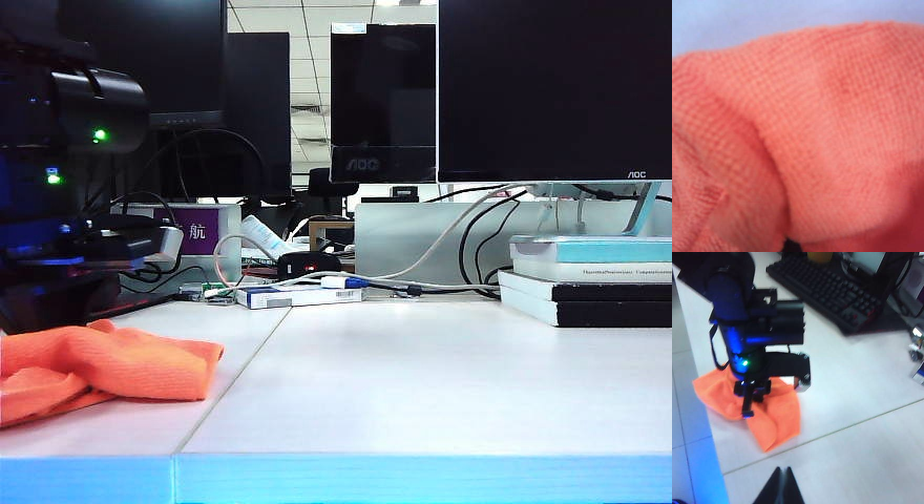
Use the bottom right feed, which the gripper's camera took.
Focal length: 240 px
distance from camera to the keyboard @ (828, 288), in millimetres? Around 687 millimetres
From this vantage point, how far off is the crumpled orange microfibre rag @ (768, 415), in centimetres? Around 43.3 centimetres
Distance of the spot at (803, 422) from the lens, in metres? Around 0.466 metres
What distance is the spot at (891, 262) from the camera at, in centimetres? Around 62.3 centimetres
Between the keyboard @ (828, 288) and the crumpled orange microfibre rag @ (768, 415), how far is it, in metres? Around 0.436 metres
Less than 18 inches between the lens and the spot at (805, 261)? No
